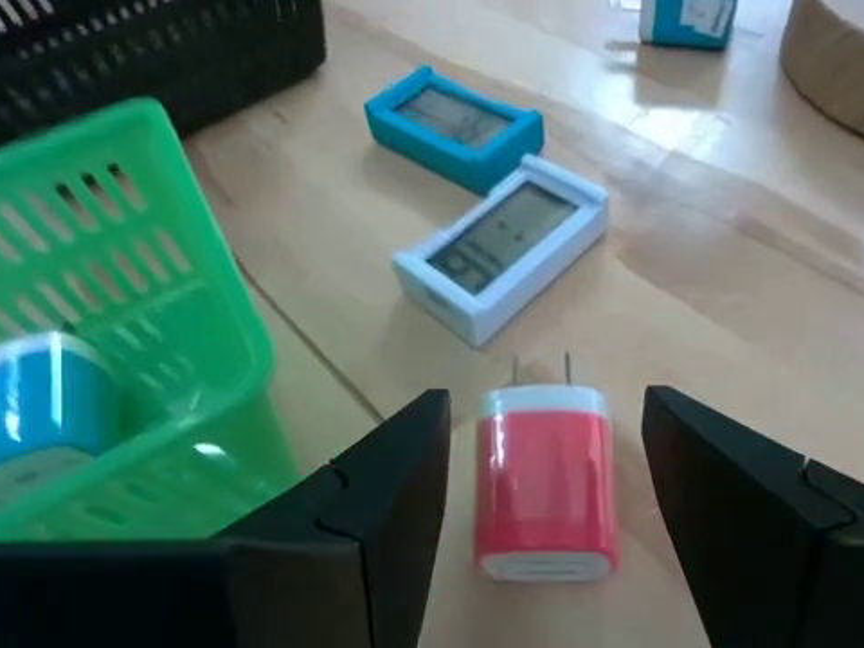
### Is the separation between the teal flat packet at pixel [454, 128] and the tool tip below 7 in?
Yes.

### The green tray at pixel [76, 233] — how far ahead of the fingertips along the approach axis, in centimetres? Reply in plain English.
The gripper's remaining advance to be level with the green tray at pixel [76, 233] is 6.5 cm.

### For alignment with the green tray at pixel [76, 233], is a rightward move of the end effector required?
No.

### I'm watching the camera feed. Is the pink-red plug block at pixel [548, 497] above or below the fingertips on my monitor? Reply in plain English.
In the image, the pink-red plug block at pixel [548, 497] is below the fingertips.

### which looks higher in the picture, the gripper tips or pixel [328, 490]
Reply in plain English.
The gripper tips are higher in the picture.

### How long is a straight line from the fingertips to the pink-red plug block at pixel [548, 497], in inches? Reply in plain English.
The pink-red plug block at pixel [548, 497] is located 0.7 in from the end effector's fingertips.

